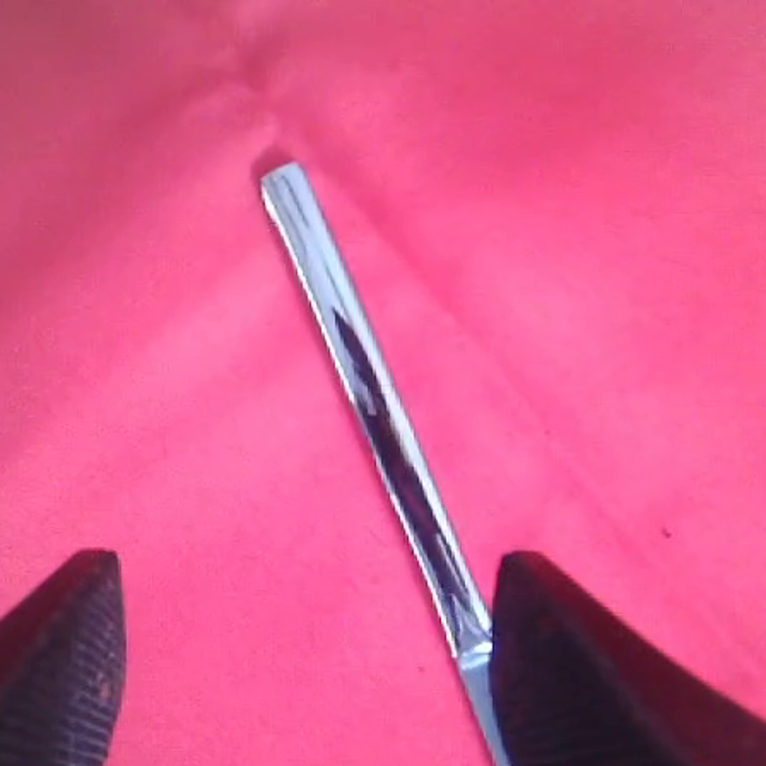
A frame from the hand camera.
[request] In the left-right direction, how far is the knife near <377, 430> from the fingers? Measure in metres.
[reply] For the knife near <377, 430>: 0.017 m right.
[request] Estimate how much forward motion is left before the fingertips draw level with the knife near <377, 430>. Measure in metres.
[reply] I'd say 0.064 m.
